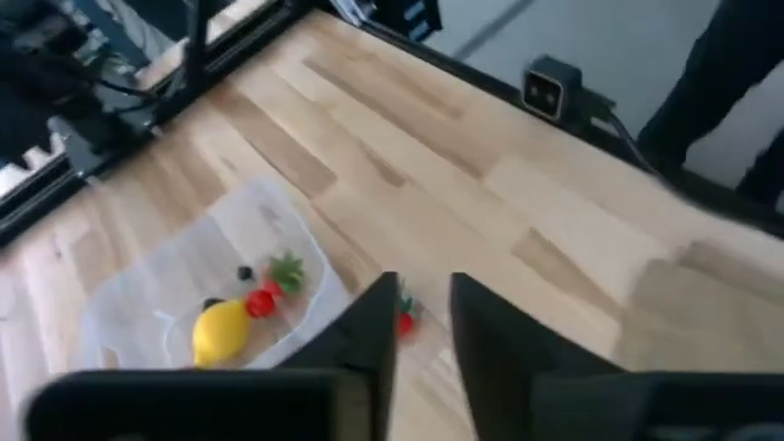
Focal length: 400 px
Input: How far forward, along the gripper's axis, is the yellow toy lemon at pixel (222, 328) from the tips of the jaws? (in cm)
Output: 18.4 cm.
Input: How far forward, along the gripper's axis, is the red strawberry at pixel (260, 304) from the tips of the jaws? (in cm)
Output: 20.2 cm.
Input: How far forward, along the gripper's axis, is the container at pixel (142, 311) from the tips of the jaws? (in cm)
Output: 24.7 cm.
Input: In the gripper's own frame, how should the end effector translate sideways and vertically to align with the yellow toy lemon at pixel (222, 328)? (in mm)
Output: Left by 156 mm, then down by 140 mm.
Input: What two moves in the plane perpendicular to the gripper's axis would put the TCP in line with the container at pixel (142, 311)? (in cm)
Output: Left by 26.7 cm, then down by 16.4 cm.
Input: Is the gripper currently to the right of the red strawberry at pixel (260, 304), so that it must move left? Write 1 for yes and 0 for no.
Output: 1
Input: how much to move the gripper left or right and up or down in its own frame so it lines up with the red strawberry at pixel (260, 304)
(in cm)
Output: Left by 12.8 cm, then down by 12.7 cm.
